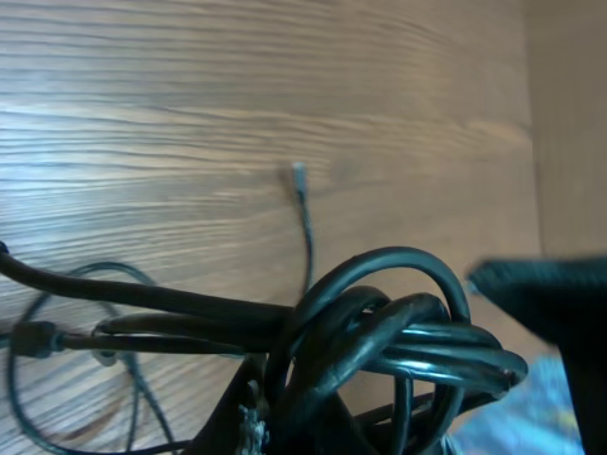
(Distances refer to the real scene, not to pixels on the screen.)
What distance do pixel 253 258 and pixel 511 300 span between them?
22.1 centimetres

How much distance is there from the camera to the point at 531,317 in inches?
7.35

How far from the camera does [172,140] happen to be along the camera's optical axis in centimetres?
31.0

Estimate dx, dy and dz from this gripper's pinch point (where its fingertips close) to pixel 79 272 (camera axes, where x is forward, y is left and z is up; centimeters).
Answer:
(17.0, 14.4, 0.4)

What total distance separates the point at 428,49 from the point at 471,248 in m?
0.28

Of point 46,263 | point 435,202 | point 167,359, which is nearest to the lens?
point 46,263

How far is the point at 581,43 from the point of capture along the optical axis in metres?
0.70

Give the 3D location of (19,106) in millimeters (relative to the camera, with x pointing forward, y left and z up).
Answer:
(245, 174, 74)

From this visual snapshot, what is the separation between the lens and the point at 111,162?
0.920 ft

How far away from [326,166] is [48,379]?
0.29 metres

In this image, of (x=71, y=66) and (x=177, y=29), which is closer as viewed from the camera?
(x=71, y=66)

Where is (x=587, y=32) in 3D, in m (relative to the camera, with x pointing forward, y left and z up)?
(0.689, -0.470, 0.324)

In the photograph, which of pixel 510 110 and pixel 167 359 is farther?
pixel 510 110

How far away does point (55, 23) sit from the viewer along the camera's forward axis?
0.847 ft

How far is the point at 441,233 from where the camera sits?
21.87 inches

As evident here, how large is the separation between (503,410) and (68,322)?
95.9 centimetres

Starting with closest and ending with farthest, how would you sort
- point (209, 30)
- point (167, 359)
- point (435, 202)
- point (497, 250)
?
point (167, 359)
point (209, 30)
point (435, 202)
point (497, 250)

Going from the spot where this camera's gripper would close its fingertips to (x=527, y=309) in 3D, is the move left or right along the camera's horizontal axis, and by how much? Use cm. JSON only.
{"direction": "right", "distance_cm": 10.3}

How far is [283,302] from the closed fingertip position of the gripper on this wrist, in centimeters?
28.6

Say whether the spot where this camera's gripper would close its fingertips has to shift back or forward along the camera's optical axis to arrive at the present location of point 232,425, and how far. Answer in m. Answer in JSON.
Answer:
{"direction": "back", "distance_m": 0.034}

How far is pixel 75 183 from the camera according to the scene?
265 mm

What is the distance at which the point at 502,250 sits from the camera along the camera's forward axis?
674mm

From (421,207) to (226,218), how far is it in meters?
0.28

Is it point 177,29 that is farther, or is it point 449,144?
point 449,144

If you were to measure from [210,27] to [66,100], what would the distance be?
0.436ft

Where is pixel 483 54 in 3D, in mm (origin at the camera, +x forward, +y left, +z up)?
(646, -281, 269)

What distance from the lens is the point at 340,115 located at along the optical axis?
431 mm
